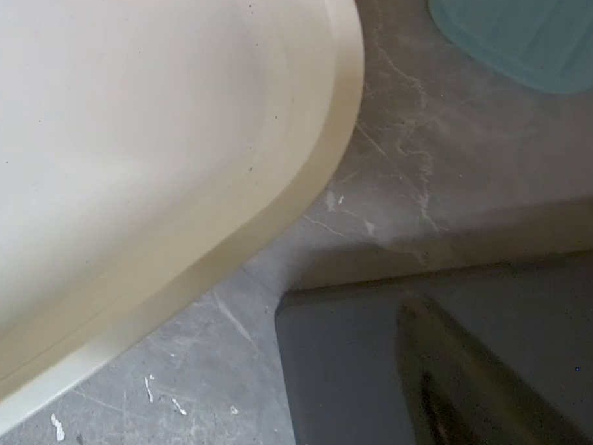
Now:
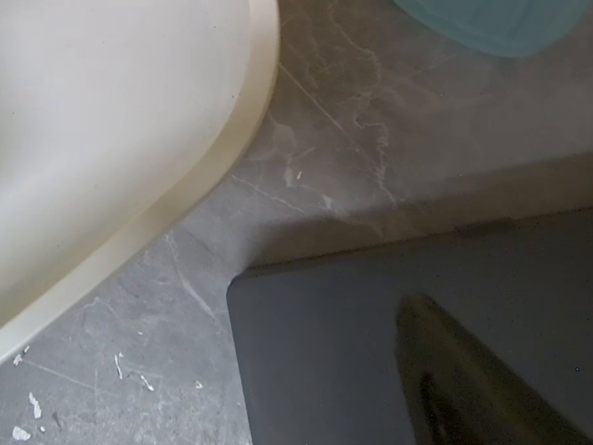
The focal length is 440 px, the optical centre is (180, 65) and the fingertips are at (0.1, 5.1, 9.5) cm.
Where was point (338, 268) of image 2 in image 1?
[381, 298]
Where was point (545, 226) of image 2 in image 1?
out of view
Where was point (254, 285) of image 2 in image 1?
[300, 313]
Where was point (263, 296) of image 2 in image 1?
[309, 324]
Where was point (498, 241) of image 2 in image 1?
[549, 277]
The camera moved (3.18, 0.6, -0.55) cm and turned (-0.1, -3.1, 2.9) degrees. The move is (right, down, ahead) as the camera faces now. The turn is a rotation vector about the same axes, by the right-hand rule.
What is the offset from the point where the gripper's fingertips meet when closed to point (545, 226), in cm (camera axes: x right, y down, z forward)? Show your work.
Match in image 1: out of view, so can't triangulate
Estimated depth ≈ 15.3 cm
Right of the camera ≈ 12.7 cm
Down from the camera ≈ 5.2 cm
Offset = (right, down, depth) − fingertips = (12.7, 5.2, 15.3) − (0.1, 5.1, 9.5) = (12.6, 0.1, 5.8) cm
Would the fingertips close on that exact spot? no
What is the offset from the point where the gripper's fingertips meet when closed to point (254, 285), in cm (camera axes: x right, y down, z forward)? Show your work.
Match in image 1: (300, 313)
Lens distortion: small
Without the rotation = (300, 313) rotated by (0.1, 3.1, -2.9) degrees = (339, 309)
Disparity in x = 339 − 254 = 85 px
Pixels from centre = 339 − 180 = 159 px
Depth = (focal length × move right − pixels from centre × move ahead) ÷ disparity = (440 × 3.18 − 159 × (-0.55)) ÷ 85 = (1399.2 − (-87.45)) ÷ 85 = 1486.65 ÷ 85 = 17.5 cm
Right of the camera ≈ 2.9 cm
Down from the camera ≈ 8.2 cm
Offset = (right, down, depth) − fingertips = (2.9, 8.2, 17.5) − (0.1, 5.1, 9.5) = (2.8, 3.1, 8.0) cm
Would the fingertips close on that exact spot? no
